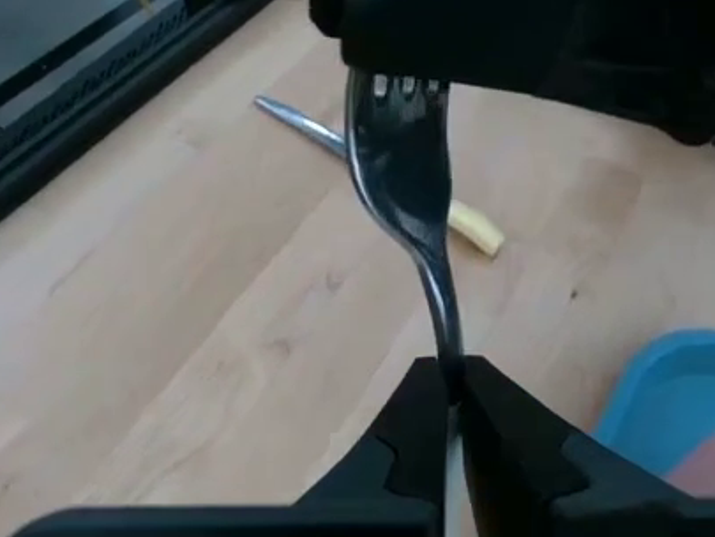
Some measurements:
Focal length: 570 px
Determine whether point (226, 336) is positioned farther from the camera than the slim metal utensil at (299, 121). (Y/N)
N
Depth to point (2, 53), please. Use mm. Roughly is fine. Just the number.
1721
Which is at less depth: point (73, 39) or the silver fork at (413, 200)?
silver fork at (413, 200)
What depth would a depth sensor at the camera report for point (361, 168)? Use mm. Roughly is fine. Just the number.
93
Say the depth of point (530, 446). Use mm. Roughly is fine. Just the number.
69
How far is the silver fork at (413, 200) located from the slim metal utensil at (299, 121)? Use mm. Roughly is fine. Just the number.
342
